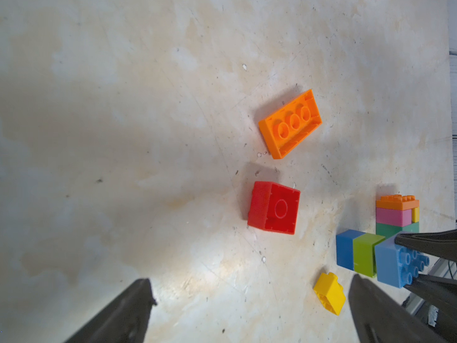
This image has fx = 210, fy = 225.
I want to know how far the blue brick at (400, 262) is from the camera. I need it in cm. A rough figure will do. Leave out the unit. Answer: 19
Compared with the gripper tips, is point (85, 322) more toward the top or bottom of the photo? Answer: bottom
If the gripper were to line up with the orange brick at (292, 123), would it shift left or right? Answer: right
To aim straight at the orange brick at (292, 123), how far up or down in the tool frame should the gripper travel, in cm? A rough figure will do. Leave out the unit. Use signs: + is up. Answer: +4
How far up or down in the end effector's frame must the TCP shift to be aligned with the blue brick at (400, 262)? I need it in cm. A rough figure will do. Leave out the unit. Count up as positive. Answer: -7
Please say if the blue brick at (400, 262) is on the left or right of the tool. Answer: right
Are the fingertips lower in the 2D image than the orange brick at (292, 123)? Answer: yes
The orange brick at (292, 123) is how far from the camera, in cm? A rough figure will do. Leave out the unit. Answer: 18
